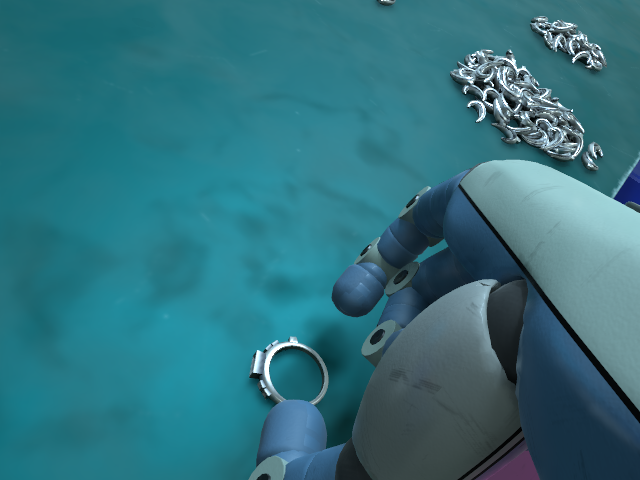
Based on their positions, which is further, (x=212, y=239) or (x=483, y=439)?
(x=212, y=239)

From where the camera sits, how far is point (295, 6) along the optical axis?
300 mm

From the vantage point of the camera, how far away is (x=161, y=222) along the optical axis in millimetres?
180

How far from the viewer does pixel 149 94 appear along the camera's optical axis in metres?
0.215

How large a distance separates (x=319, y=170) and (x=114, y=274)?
0.321ft

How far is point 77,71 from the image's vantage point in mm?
209

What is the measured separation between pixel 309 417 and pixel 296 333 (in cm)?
5.2

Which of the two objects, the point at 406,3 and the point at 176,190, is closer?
the point at 176,190

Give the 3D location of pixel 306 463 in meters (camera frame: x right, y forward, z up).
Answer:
(-0.003, 0.103, -0.045)

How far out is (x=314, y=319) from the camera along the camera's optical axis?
0.587ft

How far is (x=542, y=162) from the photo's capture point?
0.293 metres

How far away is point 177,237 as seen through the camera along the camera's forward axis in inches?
7.05

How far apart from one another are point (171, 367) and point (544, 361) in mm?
116

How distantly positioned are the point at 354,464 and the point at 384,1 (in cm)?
31.5

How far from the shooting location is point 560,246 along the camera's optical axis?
73 mm

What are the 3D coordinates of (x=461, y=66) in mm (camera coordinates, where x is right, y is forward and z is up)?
(88, 322, 107)

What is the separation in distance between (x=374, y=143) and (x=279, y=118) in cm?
4.7

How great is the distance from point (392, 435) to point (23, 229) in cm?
13.5

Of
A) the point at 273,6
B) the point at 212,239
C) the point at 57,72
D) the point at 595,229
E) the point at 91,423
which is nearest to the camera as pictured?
the point at 595,229

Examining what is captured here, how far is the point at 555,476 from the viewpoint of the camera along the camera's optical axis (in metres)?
0.061

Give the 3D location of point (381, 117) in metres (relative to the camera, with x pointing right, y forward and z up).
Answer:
(0.031, 0.264, 0.062)

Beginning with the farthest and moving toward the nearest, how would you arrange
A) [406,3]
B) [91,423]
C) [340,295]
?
[406,3]
[340,295]
[91,423]

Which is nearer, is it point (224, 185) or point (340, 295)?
point (340, 295)
